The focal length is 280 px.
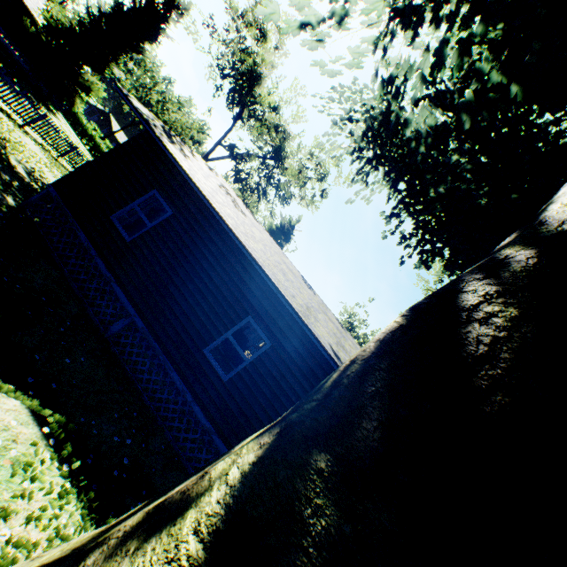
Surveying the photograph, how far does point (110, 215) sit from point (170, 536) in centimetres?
940

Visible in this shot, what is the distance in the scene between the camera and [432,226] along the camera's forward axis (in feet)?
31.3

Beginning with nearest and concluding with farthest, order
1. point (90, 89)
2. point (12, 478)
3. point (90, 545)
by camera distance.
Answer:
point (90, 545), point (12, 478), point (90, 89)

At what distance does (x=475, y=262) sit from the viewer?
25.2 ft

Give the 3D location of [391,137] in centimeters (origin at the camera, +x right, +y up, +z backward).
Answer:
(346, 469, -912)

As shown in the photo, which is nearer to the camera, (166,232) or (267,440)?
(267,440)

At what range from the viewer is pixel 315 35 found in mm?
7477

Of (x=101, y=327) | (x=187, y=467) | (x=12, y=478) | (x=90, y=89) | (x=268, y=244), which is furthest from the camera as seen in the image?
(x=90, y=89)

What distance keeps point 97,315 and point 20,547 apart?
6.64 meters

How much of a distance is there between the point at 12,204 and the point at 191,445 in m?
8.58

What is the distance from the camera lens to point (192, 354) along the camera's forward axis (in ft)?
25.4

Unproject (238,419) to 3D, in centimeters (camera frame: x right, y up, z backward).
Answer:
(-117, -355, -739)

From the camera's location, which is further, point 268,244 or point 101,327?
point 268,244

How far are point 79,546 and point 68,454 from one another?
299cm

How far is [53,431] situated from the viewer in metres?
3.57

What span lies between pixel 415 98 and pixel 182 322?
25.0 feet

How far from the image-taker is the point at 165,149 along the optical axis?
7.86 m

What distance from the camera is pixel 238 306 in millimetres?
8109

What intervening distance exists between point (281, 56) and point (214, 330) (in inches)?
889

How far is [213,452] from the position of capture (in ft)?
23.9

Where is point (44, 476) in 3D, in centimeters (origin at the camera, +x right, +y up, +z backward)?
(-272, -219, -323)

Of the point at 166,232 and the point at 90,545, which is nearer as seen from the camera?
the point at 90,545

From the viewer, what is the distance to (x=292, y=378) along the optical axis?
25.2 ft
